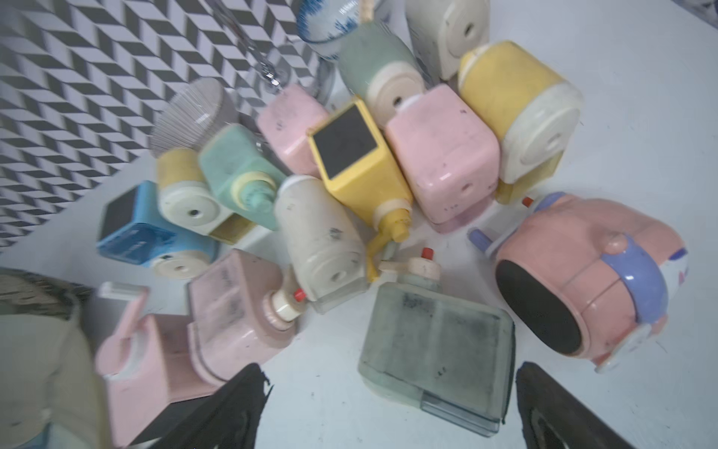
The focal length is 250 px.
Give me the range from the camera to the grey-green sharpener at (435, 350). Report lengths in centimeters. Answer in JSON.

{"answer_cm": 13.7}

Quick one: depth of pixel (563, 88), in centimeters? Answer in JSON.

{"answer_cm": 13.2}

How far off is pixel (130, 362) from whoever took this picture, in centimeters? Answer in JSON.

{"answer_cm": 17.6}

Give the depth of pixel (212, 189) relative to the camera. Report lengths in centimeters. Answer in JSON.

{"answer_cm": 20.7}

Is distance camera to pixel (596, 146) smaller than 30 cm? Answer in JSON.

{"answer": true}

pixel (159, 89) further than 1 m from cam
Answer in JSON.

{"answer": false}

